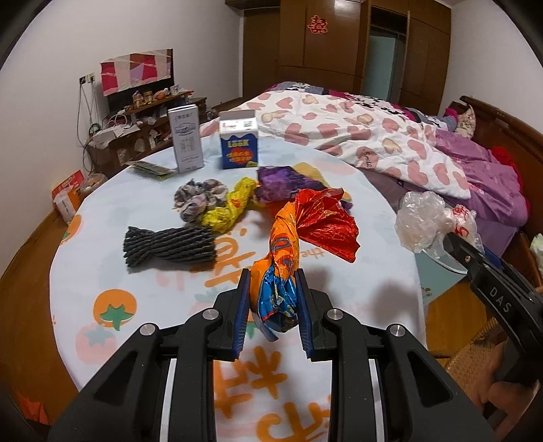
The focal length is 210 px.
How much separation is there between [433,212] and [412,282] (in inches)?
4.77

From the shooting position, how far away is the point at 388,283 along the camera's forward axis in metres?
0.210

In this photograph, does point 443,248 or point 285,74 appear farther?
point 285,74

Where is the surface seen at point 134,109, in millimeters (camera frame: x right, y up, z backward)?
(-1182, 978, -1324)

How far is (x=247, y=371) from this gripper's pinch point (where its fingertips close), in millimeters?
92

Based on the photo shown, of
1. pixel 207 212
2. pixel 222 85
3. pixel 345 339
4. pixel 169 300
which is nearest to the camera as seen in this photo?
pixel 345 339

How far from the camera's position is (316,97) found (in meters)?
1.118

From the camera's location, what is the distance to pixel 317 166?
1.285ft

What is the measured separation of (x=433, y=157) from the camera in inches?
28.95

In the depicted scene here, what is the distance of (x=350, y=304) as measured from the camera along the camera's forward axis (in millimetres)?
194

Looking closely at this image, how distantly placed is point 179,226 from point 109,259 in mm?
117

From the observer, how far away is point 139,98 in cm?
138.3

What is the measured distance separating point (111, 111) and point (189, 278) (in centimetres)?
206.0

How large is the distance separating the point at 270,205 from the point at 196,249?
0.110 meters

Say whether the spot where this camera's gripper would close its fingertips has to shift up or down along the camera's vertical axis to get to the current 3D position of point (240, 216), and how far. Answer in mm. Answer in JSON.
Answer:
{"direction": "up", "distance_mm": 45}

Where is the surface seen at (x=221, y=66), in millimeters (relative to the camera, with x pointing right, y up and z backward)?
(-861, 2703, -2785)

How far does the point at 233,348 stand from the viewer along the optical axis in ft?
0.204

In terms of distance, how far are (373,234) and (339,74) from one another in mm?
3267

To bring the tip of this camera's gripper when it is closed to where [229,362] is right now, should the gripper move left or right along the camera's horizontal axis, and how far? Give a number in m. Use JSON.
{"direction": "left", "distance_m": 0.036}

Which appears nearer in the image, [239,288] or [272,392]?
[239,288]

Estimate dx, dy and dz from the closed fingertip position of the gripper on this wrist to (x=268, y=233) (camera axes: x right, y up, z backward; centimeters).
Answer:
(-0.4, 2.2, -14.4)

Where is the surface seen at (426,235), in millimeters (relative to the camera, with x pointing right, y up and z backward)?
(122, -9, -132)

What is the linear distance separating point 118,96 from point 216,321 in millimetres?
2215

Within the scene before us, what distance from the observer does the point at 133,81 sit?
1340 millimetres

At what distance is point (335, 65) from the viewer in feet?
7.841

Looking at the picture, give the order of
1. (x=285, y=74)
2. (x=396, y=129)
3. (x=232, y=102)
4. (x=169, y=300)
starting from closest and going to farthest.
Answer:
(x=169, y=300), (x=396, y=129), (x=285, y=74), (x=232, y=102)

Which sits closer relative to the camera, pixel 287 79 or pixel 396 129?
pixel 396 129
